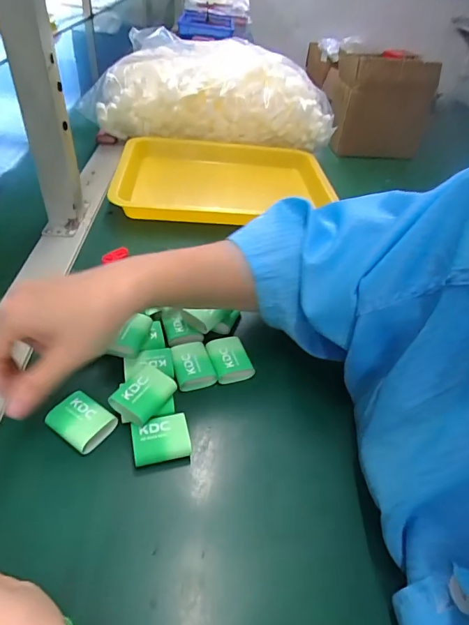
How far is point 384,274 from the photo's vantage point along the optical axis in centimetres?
27.9

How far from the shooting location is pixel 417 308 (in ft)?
0.889

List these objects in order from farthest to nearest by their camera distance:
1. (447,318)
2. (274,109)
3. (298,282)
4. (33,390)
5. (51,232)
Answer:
(274,109)
(51,232)
(298,282)
(33,390)
(447,318)

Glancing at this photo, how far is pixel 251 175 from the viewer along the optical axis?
0.768 m

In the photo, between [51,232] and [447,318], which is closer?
[447,318]

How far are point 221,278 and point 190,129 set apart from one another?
517 millimetres

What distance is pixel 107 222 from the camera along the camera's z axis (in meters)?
0.554

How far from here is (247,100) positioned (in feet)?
2.312

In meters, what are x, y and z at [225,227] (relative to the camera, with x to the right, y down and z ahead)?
(-0.013, -0.124, 0.578)

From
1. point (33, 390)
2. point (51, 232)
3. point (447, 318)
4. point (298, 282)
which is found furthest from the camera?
point (51, 232)

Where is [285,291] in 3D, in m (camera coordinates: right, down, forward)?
(0.042, -0.018, 0.330)

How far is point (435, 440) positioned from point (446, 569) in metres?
0.071

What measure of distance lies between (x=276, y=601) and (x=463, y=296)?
0.728 feet

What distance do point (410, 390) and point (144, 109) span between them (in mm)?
629

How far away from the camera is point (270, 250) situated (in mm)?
324

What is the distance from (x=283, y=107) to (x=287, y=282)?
1.658 ft

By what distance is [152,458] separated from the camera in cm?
29.2

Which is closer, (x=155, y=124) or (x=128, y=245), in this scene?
(x=128, y=245)

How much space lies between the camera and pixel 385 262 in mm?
278

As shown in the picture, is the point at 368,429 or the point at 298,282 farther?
the point at 298,282

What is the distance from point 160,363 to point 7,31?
350mm

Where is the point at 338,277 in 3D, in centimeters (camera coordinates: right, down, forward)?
(7.9, -2.7, 30.4)

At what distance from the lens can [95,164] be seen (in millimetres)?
660
